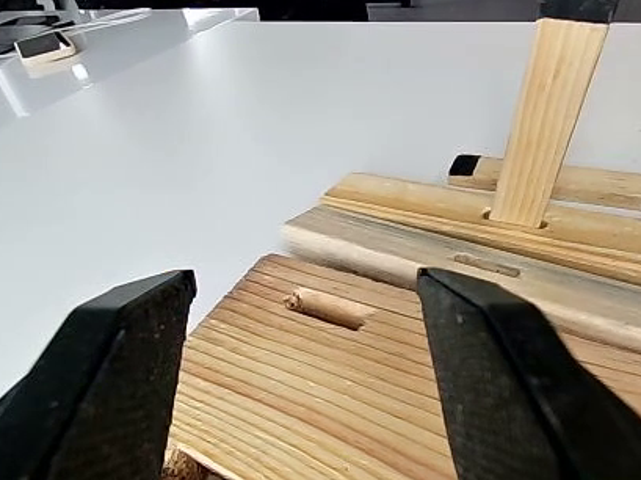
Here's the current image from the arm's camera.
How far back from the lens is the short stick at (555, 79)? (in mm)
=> 215
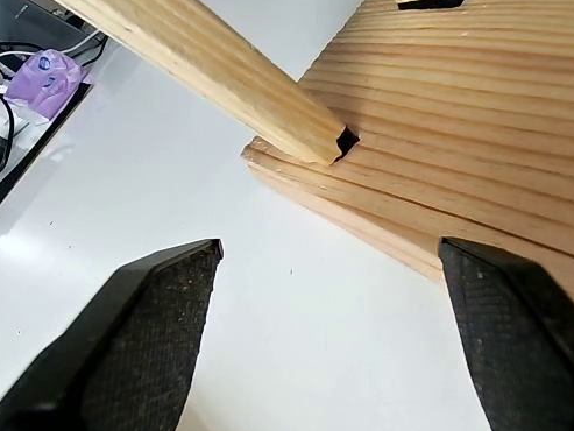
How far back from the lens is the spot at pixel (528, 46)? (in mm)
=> 148
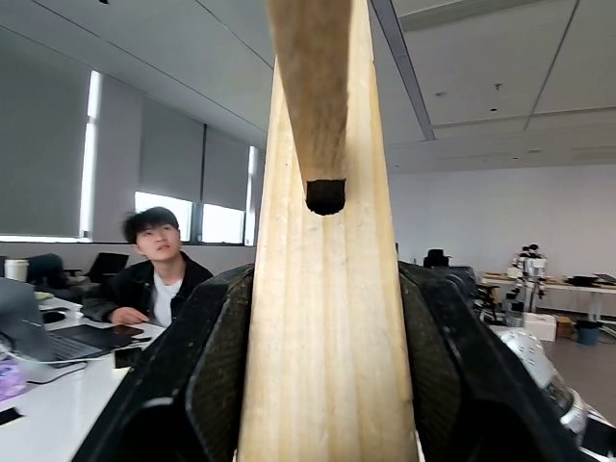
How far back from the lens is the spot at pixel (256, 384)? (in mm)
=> 69
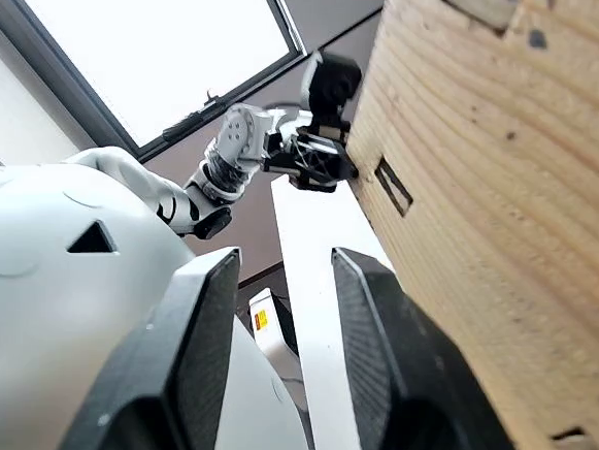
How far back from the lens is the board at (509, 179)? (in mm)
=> 96
